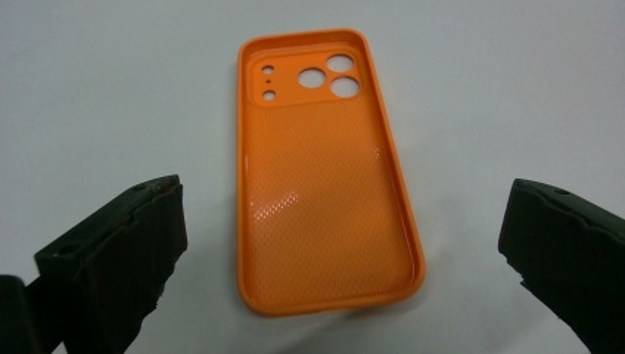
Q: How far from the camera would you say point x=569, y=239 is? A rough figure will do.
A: 3 in
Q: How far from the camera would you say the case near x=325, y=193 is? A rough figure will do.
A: 6 in
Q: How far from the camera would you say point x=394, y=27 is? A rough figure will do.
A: 8 in
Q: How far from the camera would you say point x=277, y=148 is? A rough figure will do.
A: 6 in
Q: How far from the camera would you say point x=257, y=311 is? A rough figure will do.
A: 5 in
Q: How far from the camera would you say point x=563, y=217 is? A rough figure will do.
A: 3 in
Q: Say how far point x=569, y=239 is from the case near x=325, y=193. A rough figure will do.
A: 4 in
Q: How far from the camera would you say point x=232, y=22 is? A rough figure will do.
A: 8 in
